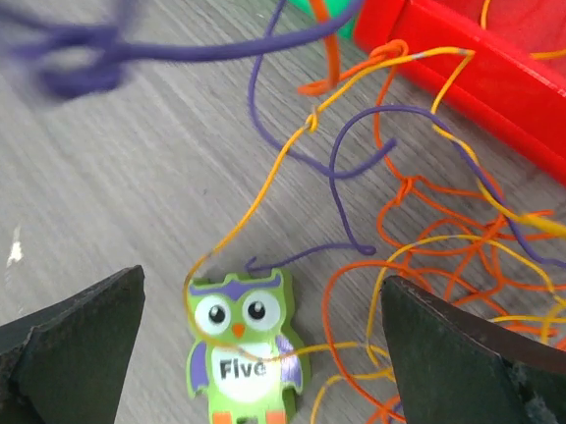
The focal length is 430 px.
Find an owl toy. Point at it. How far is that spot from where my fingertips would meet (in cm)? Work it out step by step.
Where the fingertips would meet: pixel (259, 282), depth ≈ 14.9 cm
Owl toy: pixel (241, 308), depth ≈ 19.0 cm
Ahead = object depth − fingertip depth = 19.0 − 14.9 = 4.1 cm
Right of the fingertips ≈ -0.9 cm
Down from the fingertips ≈ 1.6 cm
Total distance = √(ahead² + right² + down²) = √(4.1² + (-0.9)² + 1.6²) = 4.5 cm
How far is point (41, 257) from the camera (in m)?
0.243
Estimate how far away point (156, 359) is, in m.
0.219
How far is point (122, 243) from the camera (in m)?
0.229
